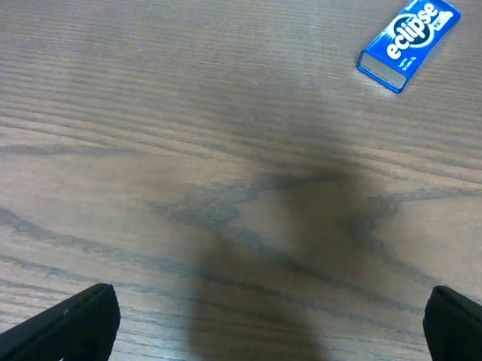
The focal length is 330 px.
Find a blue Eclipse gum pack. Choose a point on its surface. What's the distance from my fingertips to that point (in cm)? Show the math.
Where the fingertips would meet: pixel (266, 303), depth ≈ 9.5 cm
Blue Eclipse gum pack: pixel (391, 59), depth ≈ 22.6 cm
Forward = object depth - fingertip depth = 22.6 - 9.5 = 13.1 cm
Right of the fingertips ≈ 8.4 cm
Down from the fingertips ≈ -12.0 cm
Distance = √(forward² + right² + down²) = √(13.1² + 8.4² + (-12.0)²) = 19.7 cm
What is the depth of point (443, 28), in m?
0.236
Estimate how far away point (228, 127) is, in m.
0.231
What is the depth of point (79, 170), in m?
0.219
